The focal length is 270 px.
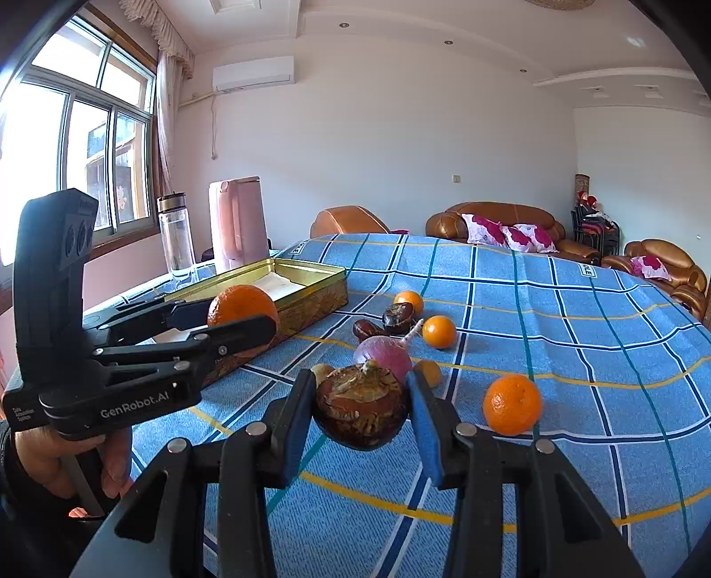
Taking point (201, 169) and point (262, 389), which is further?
point (201, 169)

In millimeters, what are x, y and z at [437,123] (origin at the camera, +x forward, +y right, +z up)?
(2376, 844, 1965)

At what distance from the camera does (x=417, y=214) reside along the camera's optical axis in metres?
2.732

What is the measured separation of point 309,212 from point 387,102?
142.0 cm

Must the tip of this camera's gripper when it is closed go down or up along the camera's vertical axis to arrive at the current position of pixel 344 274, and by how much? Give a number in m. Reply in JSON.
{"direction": "up", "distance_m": 0.082}

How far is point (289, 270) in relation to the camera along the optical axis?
1.606 feet

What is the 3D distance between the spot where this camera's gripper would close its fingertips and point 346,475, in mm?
76

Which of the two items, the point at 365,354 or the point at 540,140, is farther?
the point at 540,140

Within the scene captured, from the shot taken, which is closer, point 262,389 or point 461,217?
point 262,389

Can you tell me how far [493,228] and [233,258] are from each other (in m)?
2.428

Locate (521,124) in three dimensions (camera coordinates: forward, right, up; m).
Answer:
(2.505, 2.126, 2.383)

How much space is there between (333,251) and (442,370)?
395 mm

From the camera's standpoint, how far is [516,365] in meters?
0.243

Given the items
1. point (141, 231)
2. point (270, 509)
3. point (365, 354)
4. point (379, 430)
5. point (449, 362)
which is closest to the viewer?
point (379, 430)

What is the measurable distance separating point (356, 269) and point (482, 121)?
319.6cm

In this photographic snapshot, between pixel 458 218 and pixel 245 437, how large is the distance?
9.127ft

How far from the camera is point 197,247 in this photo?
2349 millimetres

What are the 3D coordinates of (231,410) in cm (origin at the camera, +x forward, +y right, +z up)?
(20.6, -11.0, -9.0)

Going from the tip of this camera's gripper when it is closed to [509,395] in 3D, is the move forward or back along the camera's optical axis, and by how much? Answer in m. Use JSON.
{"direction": "forward", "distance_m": 0.031}

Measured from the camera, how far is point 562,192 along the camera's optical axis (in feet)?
9.738

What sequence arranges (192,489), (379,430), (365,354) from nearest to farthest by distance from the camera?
(192,489), (379,430), (365,354)

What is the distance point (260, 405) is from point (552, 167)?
4376 millimetres

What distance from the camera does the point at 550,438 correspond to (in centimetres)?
15.1

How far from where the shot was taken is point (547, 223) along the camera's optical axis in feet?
8.823

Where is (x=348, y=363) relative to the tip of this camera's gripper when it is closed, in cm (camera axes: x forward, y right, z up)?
(13.8, -1.2, -2.1)

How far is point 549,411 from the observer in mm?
175

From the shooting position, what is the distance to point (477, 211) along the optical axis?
2594 mm
